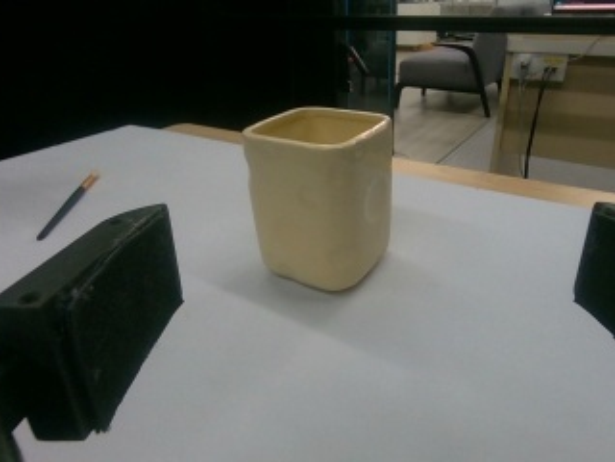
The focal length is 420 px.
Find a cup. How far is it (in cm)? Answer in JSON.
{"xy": [321, 197], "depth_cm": 25.7}
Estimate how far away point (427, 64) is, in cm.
328.6
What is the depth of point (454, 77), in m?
3.28
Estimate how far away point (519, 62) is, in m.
1.43
